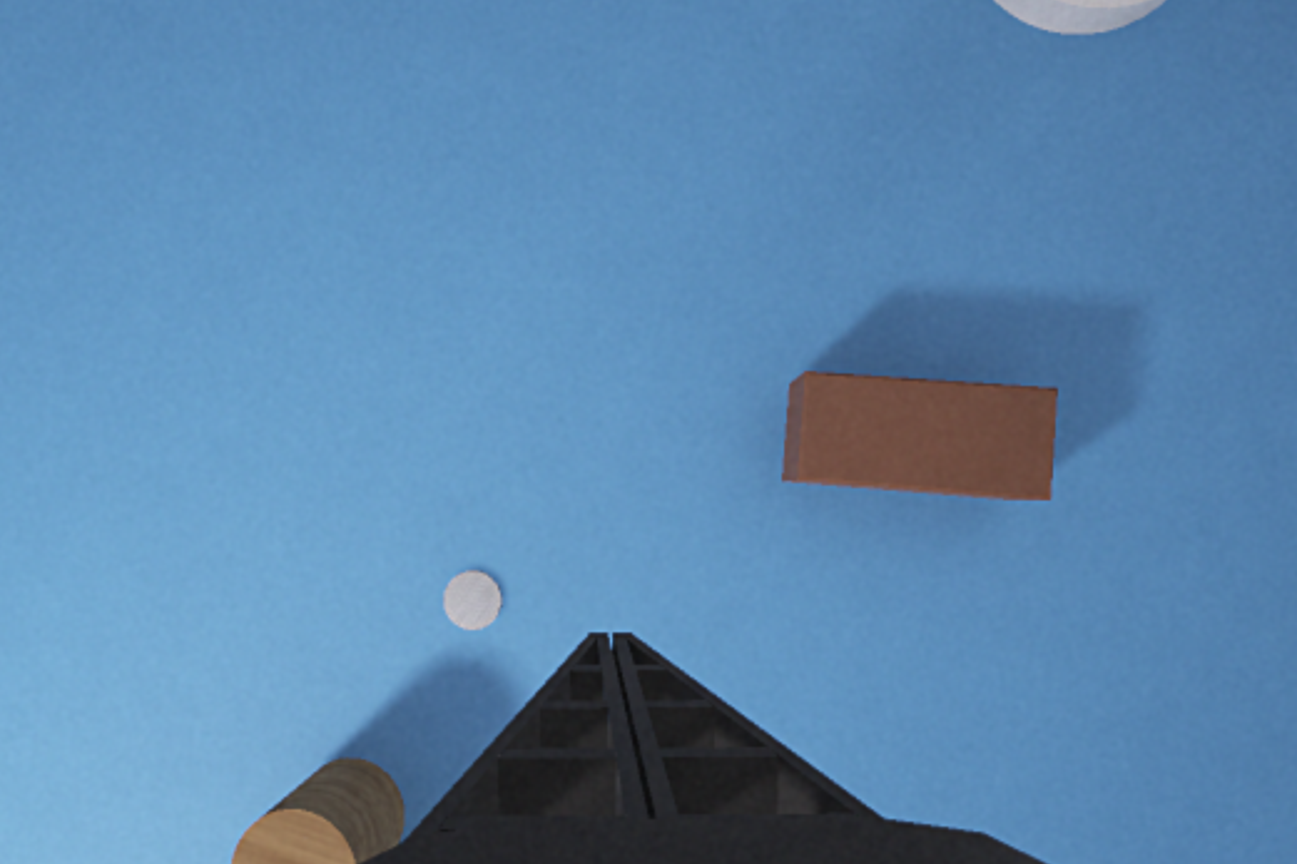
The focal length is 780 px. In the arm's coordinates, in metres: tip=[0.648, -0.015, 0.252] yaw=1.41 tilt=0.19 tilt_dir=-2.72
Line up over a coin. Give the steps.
Coin: pixel (471, 601)
Spot straight below the gripper: (627, 571)
Gap right in the picture ≈ -0.066 m
Gap up in the picture ≈ -0.013 m
Picture right, in the arm's axes = (cos(yaw), sin(yaw)) = (cos(1.41), sin(1.41)) = (0.160, 0.987)
Picture up, in the arm's axes = (-sin(yaw), cos(yaw)) = (-0.987, 0.160)
Move = gap right · picture right + gap up · picture up = -0.066 · (0.160, 0.987) + (-0.013) · (-0.987, 0.160) = (0.002, -0.067) m
Target = tip + move = (0.648, -0.015) + (0.002, -0.067) = (0.650, -0.082) m
Distance to move = √(0.002² + (-0.067)²) = 0.067 m
Lined up already (within 0.02 m)? 0.067 ≥ 0.02, so no
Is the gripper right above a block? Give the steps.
Block: pixel (919, 436)
Spot straight below the gripper: (627, 571)
Gap right in the picture ≈ 0.107 m
Gap up in the picture ≈ 0.053 m
Picture right, in the arm's axes = (cos(yaw), sin(yaw)) = (cos(1.41), sin(1.41)) = (0.160, 0.987)
Picture up, in the arm's axes = (-sin(yaw), cos(yaw)) = (-0.987, 0.160)
Move = gap right · picture right + gap up · picture up = 0.107 · (0.160, 0.987) + 0.053 · (-0.987, 0.160) = (-0.035, 0.114) m
Target = tip + move = (0.648, -0.015) + (-0.035, 0.114) = (0.613, 0.099) m
Distance to move = √((-0.035)² + 0.114²) = 0.119 m
Lined up (within 0.02 m)? 0.119 ≥ 0.02, so no
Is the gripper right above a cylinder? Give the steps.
Cylinder: pixel (317, 832)
Spot straight below the gripper: (627, 571)
Gap right in the picture ≈ -0.110 m
Gap up in the picture ≈ -0.088 m
Picture right, in the arm's axes = (cos(yaw), sin(yaw)) = (cos(1.41), sin(1.41)) = (0.160, 0.987)
Picture up, in the arm's axes = (-sin(yaw), cos(yaw)) = (-0.987, 0.160)
Move = gap right · picture right + gap up · picture up = -0.110 · (0.160, 0.987) + (-0.088) · (-0.987, 0.160) = (0.069, -0.123) m
Target = tip + move = (0.648, -0.015) + (0.069, -0.123) = (0.717, -0.138) m
Distance to move = √(0.069² + (-0.123)²) = 0.141 m
Lined up (within 0.02 m)? 0.141 ≥ 0.02, so no
